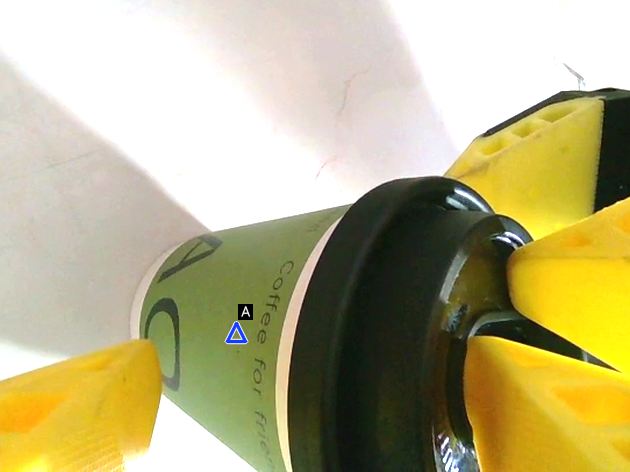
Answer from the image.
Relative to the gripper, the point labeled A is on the left.
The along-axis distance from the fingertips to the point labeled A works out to 0.013 m.
